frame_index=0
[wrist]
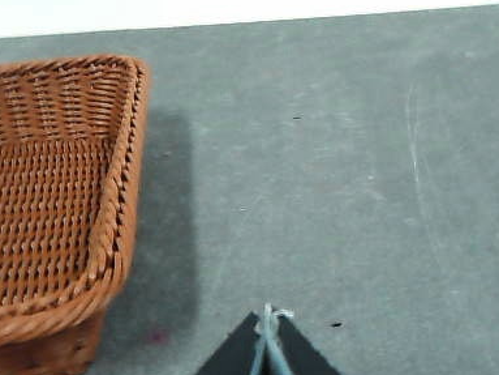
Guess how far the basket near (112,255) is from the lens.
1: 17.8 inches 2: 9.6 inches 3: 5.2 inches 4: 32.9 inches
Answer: 2
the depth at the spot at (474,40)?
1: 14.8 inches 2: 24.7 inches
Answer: 2
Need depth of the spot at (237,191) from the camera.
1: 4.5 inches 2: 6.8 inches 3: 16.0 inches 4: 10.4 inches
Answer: 3
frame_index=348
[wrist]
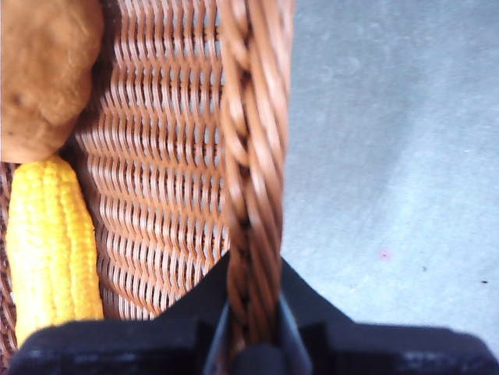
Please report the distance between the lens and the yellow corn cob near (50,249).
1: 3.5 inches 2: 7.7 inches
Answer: 2
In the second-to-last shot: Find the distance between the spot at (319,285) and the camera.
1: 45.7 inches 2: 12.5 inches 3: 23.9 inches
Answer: 2
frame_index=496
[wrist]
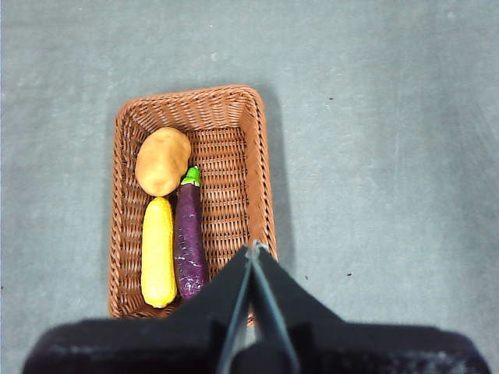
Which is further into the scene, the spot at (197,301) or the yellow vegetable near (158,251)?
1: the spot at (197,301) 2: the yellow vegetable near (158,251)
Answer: 2
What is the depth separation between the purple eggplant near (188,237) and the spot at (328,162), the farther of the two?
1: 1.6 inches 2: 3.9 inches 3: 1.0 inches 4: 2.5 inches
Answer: 4
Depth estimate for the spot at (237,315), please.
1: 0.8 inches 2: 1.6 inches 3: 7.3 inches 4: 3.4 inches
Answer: 4
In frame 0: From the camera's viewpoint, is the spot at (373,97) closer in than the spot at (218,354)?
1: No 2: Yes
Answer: 1
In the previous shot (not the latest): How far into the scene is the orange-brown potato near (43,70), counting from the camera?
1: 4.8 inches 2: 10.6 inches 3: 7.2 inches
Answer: 3
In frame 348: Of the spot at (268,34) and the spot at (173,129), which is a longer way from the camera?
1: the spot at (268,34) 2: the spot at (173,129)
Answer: 2
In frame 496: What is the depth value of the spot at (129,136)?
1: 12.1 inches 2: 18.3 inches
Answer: 2
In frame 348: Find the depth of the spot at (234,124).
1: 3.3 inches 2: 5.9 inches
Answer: 1
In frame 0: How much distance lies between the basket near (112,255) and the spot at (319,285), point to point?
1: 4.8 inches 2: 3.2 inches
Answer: 1
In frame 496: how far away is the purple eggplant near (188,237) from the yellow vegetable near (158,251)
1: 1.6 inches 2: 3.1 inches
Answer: 1
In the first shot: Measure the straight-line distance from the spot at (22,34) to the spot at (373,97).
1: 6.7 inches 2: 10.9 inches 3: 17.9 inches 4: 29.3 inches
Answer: 3
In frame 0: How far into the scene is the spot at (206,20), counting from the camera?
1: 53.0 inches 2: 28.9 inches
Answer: 2
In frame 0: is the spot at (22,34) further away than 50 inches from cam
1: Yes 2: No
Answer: 2
